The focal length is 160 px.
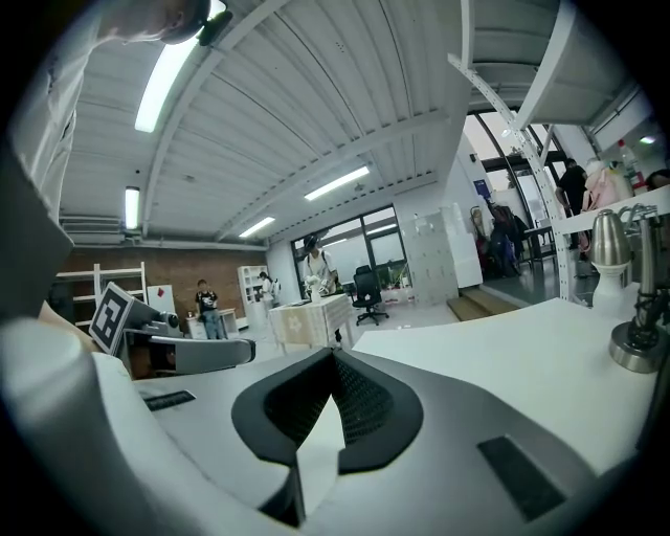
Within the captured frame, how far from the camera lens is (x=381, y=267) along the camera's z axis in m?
4.128

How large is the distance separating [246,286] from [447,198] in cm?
596.3

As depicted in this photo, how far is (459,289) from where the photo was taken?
2744 mm

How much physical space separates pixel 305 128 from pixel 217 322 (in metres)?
4.272

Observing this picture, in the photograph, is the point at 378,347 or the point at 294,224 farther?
the point at 294,224

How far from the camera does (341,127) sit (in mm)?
1712

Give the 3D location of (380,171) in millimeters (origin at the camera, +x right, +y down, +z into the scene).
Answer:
(954, -2012, 2923)

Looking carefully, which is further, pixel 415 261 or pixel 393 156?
pixel 415 261

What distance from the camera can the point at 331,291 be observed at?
7.035ft

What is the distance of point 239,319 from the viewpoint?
4.278 meters

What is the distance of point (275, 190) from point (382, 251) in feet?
9.708

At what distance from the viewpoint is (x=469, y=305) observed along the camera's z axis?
2.075 meters

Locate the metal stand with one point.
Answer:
[634, 349]

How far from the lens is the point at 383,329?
2.504 metres

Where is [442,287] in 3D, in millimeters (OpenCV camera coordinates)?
(2174, 392, 2828)

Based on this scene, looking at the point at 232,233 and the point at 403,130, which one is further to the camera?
the point at 232,233

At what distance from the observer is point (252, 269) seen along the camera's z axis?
481.7cm

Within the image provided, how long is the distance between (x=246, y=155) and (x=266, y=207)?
5.441ft
